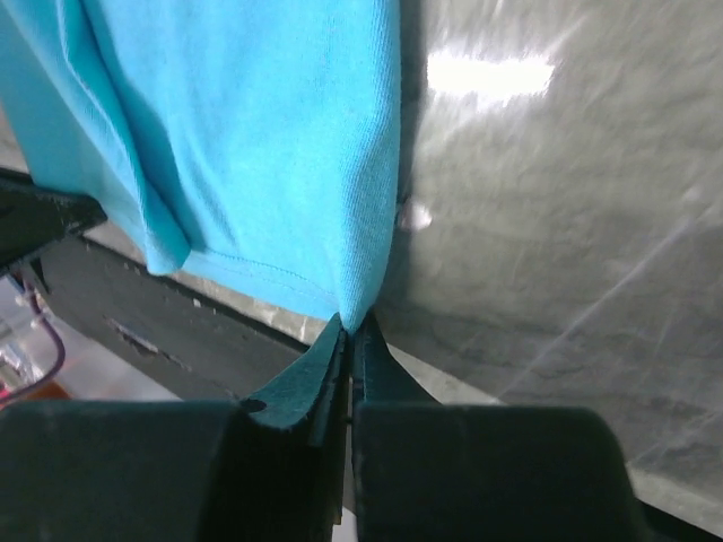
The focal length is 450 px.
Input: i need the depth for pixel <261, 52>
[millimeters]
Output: Maybe 110 millimeters.
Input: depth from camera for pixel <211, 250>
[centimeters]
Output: The depth is 17.2 centimeters.
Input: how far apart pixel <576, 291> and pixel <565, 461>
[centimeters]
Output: I'd say 7.7 centimeters.
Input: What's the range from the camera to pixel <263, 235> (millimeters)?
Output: Depth: 148 millimeters.
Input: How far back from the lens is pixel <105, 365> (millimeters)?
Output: It's 402 millimeters away.
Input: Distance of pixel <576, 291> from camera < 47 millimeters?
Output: Nope.
